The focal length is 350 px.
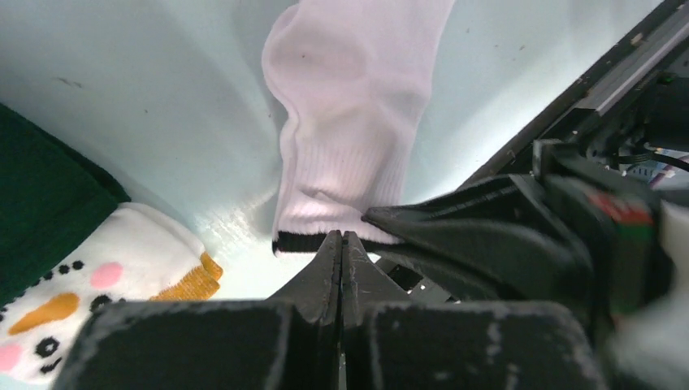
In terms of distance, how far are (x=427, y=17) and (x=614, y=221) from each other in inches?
5.53

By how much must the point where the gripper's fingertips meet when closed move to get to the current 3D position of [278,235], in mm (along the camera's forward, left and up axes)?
(31, 33, -2)

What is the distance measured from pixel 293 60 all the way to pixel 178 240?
0.092 m

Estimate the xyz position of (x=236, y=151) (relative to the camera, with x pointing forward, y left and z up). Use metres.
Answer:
(0.163, 0.051, 0.021)

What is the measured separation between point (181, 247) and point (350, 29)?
0.402ft

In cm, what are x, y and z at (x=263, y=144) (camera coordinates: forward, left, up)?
(16.8, 4.0, 2.5)

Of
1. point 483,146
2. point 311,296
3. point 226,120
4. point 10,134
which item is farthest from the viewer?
point 483,146

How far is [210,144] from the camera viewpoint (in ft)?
0.512

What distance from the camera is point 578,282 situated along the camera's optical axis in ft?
0.318

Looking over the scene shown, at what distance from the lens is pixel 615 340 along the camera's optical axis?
0.322 feet

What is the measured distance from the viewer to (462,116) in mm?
225

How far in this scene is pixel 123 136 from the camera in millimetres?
139

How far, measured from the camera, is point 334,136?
17.5 centimetres

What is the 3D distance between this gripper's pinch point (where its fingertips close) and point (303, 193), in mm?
41

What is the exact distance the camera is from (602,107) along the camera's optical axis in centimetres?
30.0

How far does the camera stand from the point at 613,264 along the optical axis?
93 mm

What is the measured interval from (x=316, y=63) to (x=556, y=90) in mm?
203

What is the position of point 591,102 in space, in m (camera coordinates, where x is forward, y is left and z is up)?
(0.300, -0.213, 0.081)

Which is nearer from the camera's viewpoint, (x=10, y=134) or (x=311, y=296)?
(x=311, y=296)

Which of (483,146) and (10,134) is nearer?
(10,134)

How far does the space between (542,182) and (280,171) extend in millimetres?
122

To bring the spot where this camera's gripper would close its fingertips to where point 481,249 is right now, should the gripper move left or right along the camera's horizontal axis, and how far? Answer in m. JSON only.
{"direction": "right", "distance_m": 0.053}

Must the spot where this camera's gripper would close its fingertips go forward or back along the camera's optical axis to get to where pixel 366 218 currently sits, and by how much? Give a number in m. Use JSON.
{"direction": "forward", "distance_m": 0.041}

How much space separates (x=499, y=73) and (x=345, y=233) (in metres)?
0.165

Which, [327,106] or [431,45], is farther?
[431,45]

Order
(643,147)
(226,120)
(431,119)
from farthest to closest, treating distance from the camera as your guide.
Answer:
(643,147), (431,119), (226,120)

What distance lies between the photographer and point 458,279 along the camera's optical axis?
147 millimetres
